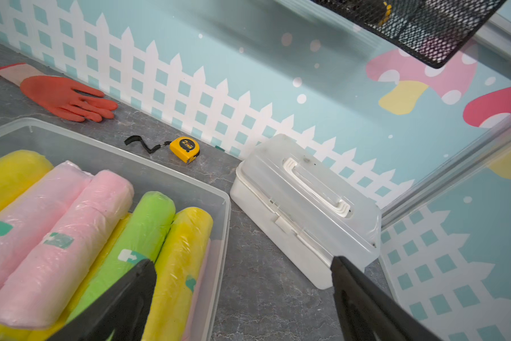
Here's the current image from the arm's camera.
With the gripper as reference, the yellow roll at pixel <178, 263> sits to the left.
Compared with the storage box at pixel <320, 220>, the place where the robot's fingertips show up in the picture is lower.
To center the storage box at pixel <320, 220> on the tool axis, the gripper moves 12.7cm right and 12.7cm down.
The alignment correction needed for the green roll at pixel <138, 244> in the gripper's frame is 10.9cm left and 7.1cm down.
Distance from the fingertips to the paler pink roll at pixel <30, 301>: 18.7cm.
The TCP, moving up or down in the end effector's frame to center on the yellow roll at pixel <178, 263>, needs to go 9.0cm down.
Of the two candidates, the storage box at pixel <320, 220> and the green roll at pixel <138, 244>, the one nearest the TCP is the green roll.
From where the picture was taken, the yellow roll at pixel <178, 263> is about 20.3cm away.
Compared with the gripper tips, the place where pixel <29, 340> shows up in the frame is lower.
